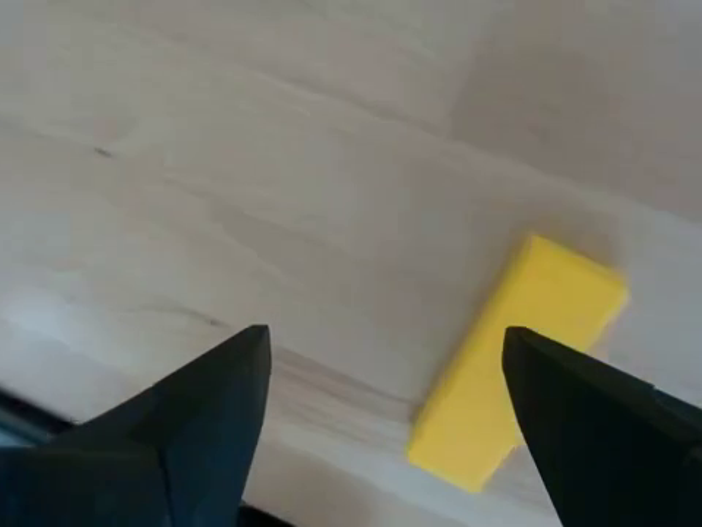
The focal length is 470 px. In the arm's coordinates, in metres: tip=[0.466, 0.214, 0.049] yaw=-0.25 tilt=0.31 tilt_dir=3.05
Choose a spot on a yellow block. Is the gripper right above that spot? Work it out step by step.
Yellow block: pixel (560, 294)
Where the gripper would land: (429, 258)
Error right in the image: about 0.039 m
Error up in the image: about 0.001 m
Image right, in the arm's axes = (cos(yaw), sin(yaw)) = (cos(-0.25), sin(-0.25)) = (0.969, -0.247)
Image up, in the arm's axes = (-sin(yaw), cos(yaw)) = (0.247, 0.969)
Move = error right * image right + error up * image up = 0.039 * (0.969, -0.247) + 0.001 * (0.247, 0.969) = (0.038, -0.009) m
Goal = tip + move = (0.466, 0.214) + (0.038, -0.009) = (0.504, 0.205) m
Distance to move = sqrt(0.038^2 + (-0.009)^2) = 0.039 m
Lined up (within 0.02 m)? 0.039 >= 0.02, so no
